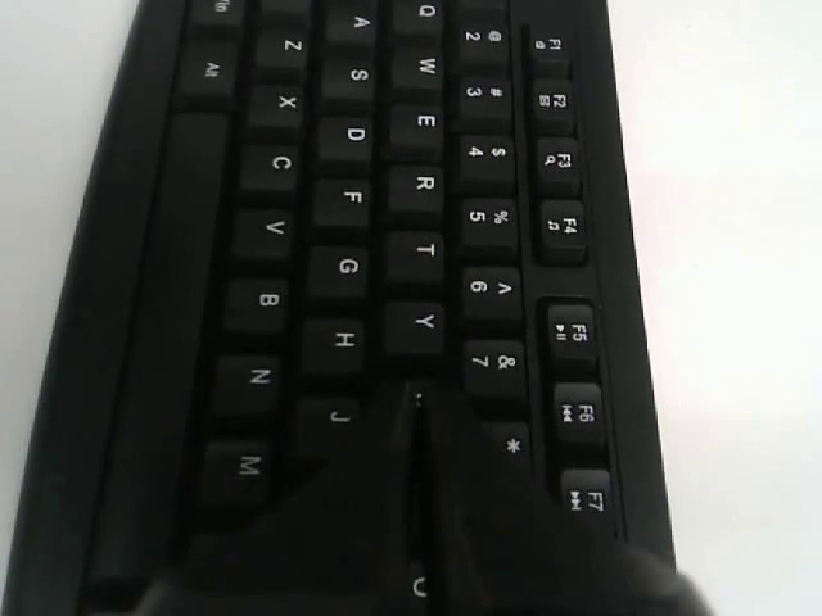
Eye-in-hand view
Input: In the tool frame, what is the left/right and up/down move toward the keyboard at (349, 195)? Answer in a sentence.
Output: It's 0.6 inches to the left and 1.5 inches up in the gripper's frame.
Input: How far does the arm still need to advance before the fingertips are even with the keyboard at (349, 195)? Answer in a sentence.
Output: The axial distance from the jaws to the keyboard is 2.3 inches.
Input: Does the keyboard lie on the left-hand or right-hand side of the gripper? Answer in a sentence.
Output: With the gripper as reference, the keyboard sits to the left.
